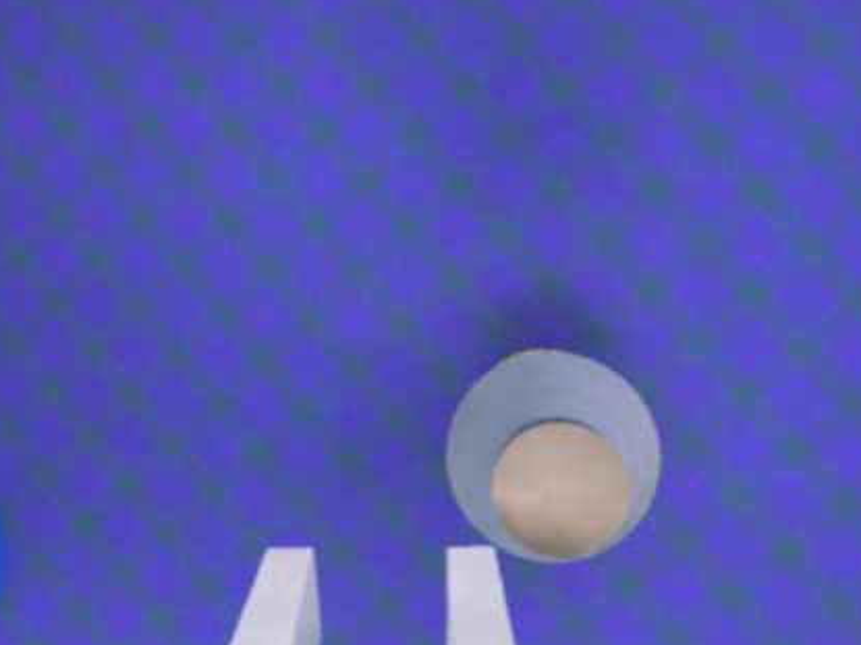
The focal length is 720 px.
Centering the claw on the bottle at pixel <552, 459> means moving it 0.04 m to the right and 0.02 m up.
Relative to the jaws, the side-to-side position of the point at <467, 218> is 0.03 m to the right.
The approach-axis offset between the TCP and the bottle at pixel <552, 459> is 0.02 m.
